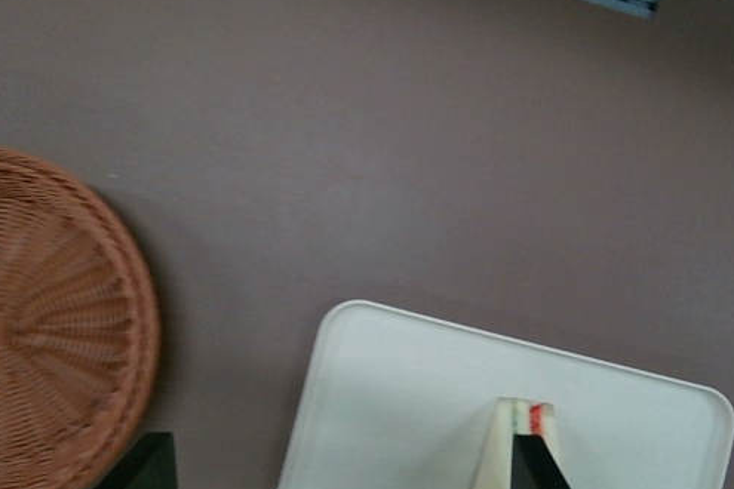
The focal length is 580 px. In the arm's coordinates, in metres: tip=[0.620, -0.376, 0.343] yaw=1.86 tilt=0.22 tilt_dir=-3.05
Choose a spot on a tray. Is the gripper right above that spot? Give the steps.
Tray: at (387, 443)
Where the gripper would land: (358, 339)
Error right in the picture ≈ 0.024 m
Error up in the picture ≈ -0.092 m
Picture right, in the arm's axes = (cos(yaw), sin(yaw)) = (cos(1.86), sin(1.86)) = (-0.285, 0.958)
Picture up, in the arm's axes = (-sin(yaw), cos(yaw)) = (-0.958, -0.285)
Move = error right × picture right + error up × picture up = 0.024 × (-0.285, 0.958) + (-0.092) × (-0.958, -0.285) = (0.081, 0.049) m
Goal = tip + move = (0.620, -0.376) + (0.081, 0.049) = (0.701, -0.327) m
Distance to move = √(0.081² + 0.049²) = 0.095 m
Lined up (within 0.02 m)? 0.095 ≥ 0.02, so no
